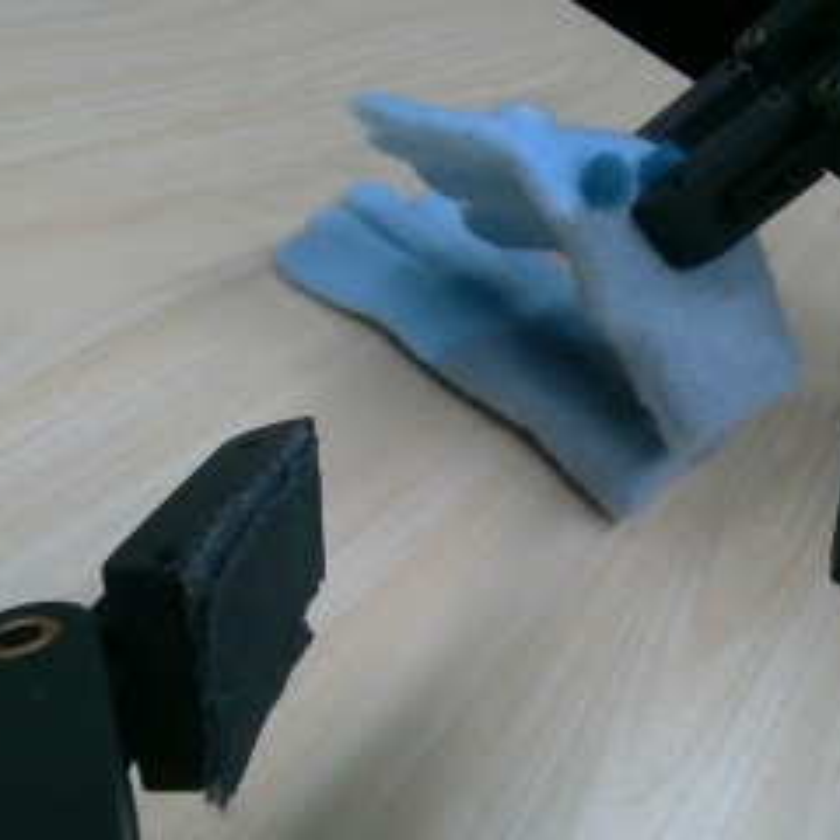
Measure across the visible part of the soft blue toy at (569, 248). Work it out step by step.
True span ≈ 7.5 cm
Edge pixels: (467, 391), (645, 144)
Span in pixels = √((645 − 467)² + (391 − 144)²) = 304 px
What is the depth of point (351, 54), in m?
0.32
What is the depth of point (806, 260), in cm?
34.9
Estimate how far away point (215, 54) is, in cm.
27.7
